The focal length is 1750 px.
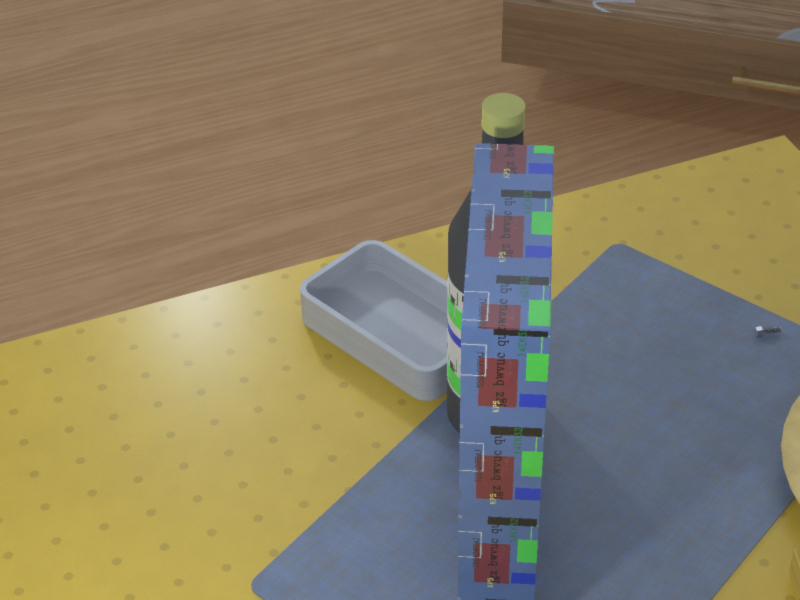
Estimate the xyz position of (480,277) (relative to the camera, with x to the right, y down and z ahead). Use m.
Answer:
(0.050, -0.014, 1.082)

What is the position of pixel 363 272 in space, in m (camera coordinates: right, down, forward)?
(-0.032, -0.024, 1.537)

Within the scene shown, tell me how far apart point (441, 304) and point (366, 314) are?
0.07 meters

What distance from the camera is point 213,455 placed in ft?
4.54

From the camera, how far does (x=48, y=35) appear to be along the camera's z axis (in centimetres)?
297.7

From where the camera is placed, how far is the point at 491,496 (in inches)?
45.15

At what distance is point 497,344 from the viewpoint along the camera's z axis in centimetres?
105.6

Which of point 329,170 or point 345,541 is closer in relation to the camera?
point 345,541

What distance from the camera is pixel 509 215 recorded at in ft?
3.70

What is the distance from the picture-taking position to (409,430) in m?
1.40

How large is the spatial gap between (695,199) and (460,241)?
1.371 ft

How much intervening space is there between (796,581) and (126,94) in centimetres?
182.0

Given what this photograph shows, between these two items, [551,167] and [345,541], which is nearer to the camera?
[551,167]

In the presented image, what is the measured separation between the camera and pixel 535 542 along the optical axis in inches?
46.21

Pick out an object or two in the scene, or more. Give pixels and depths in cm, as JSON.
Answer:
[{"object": "box", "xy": [504, 370], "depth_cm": 107.0}]

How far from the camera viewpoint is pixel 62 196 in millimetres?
2645

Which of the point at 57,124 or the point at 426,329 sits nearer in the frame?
the point at 426,329

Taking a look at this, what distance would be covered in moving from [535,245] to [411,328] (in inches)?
15.42
